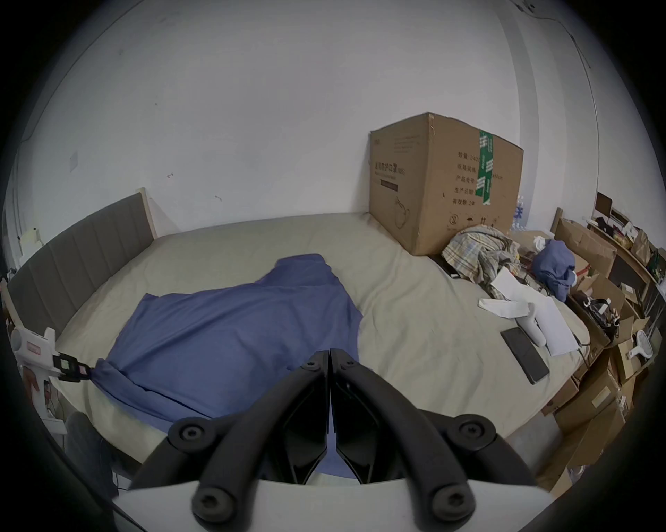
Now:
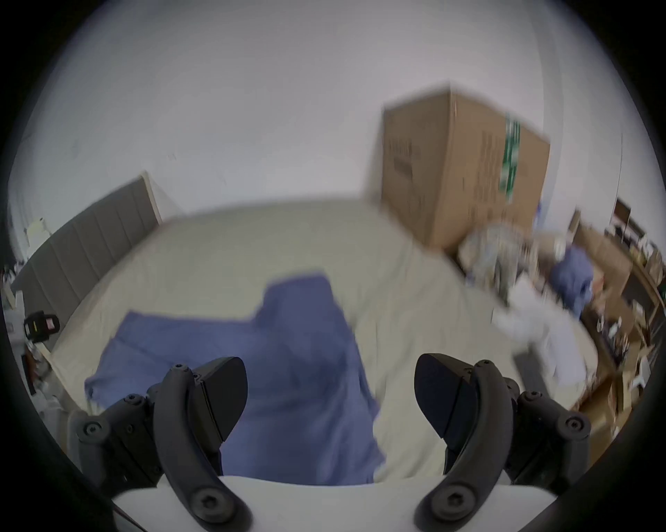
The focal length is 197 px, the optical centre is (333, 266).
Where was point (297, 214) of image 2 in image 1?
[292, 229]
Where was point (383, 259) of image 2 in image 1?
[375, 264]
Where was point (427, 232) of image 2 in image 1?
[413, 241]
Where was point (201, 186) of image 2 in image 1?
[199, 203]
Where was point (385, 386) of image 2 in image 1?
[386, 363]
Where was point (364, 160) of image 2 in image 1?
[353, 179]
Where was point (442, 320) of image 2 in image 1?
[432, 309]
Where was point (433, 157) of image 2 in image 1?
[414, 170]
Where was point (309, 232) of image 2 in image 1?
[305, 243]
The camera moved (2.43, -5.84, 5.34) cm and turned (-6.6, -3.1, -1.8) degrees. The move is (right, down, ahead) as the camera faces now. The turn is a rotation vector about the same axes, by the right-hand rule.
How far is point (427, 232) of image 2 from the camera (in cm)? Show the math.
Same point in image 1: (413, 241)
Lens distortion: too large to triangulate
Estimated depth ≈ 56.3 cm
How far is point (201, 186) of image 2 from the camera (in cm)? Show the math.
Same point in image 1: (199, 203)
Lens distortion: too large to triangulate
Estimated depth ≈ 94.2 cm
